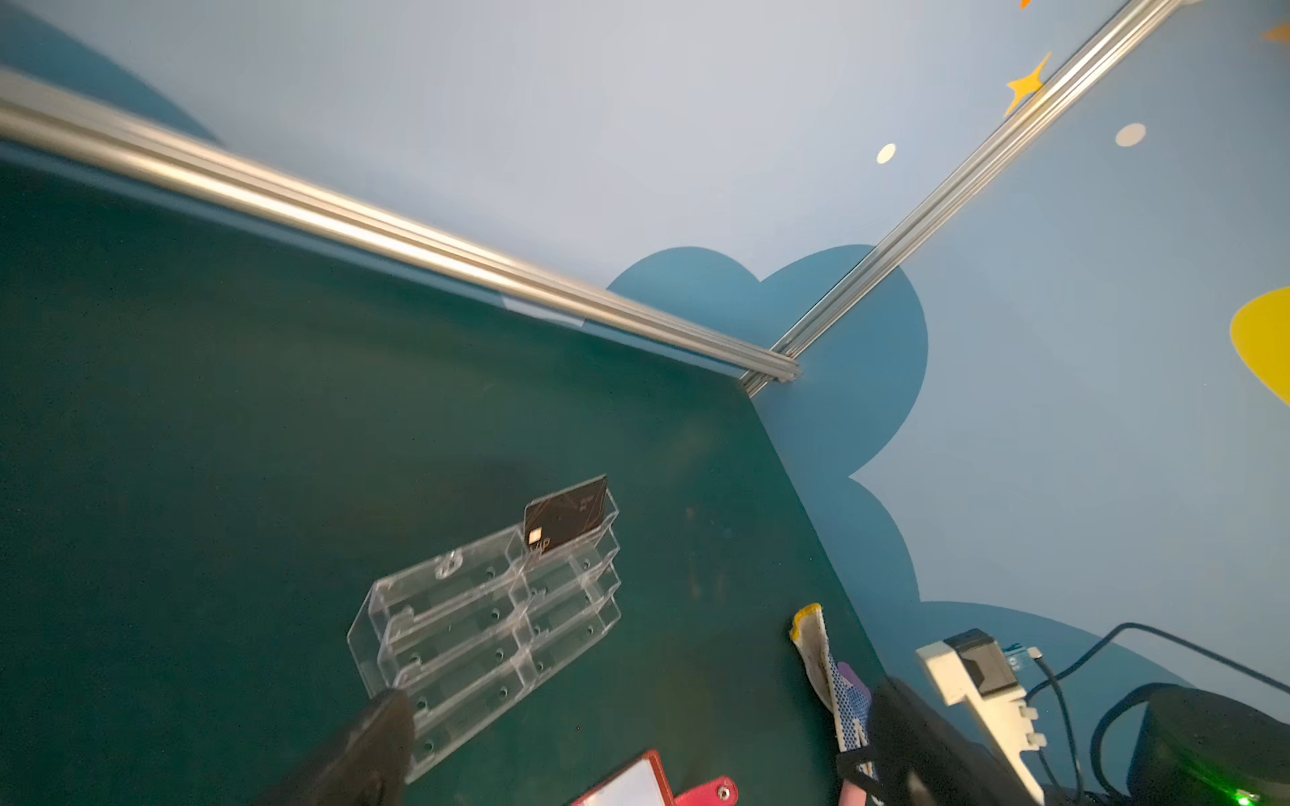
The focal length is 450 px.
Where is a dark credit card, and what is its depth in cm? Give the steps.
Pixel: (562, 516)
Edge pixels: (523, 532), (605, 501)
Size in the image = sqrt((605 - 523)^2 + (532 - 501)^2) = 88 px
True size ≈ 7.7 cm
Distance = focal length * true size / size in the image = 450 * 7.7 / 88 = 39.4 cm
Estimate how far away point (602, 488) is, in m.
0.392
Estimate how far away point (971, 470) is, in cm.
63.7
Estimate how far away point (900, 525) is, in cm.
69.2
